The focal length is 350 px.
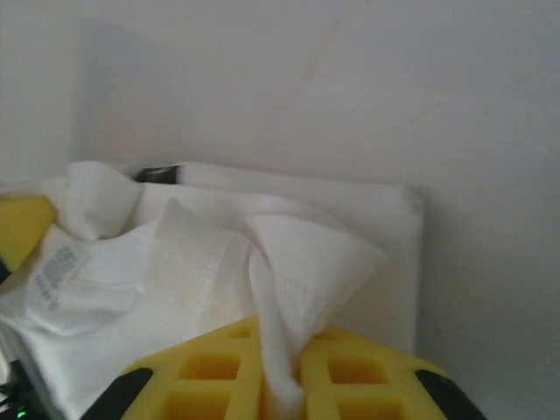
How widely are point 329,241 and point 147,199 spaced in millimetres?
108

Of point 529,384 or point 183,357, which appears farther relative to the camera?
point 529,384

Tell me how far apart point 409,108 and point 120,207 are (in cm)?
13.4

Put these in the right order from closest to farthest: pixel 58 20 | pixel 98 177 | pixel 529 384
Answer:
1. pixel 529 384
2. pixel 98 177
3. pixel 58 20

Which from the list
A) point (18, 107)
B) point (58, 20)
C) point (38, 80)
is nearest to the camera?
point (58, 20)

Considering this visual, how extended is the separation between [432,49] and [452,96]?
0.017 meters

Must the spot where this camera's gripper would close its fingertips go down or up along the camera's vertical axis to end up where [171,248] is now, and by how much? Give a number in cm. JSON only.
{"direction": "up", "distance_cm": 2.1}

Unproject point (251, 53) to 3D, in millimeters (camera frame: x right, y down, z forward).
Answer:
(-13, -74, 162)

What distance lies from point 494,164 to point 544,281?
0.035 m

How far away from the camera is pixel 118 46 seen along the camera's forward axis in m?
0.246

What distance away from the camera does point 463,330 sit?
0.353ft

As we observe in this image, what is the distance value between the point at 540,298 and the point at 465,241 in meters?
0.024

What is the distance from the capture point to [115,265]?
5.68 inches

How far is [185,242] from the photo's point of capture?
11.5 centimetres

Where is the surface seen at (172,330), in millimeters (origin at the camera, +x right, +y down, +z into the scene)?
(-36, 42, 118)

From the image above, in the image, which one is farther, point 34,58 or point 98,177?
point 34,58

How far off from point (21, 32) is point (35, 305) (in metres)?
0.394

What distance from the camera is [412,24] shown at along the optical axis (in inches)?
4.50

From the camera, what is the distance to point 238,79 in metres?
0.168

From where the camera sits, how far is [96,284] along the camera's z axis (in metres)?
0.148

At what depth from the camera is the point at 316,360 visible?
6.8cm

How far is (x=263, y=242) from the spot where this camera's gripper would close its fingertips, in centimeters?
2.5

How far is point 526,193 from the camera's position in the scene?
0.095 m

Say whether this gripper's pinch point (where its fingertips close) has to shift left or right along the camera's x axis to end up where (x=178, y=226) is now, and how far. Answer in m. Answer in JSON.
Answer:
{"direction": "left", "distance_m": 0.035}

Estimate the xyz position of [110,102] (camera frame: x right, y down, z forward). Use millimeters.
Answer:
(-127, -81, 258)

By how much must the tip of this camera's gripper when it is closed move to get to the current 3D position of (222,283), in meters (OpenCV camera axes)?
(-0.019, -0.011, 0.013)

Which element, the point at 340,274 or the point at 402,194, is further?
the point at 402,194
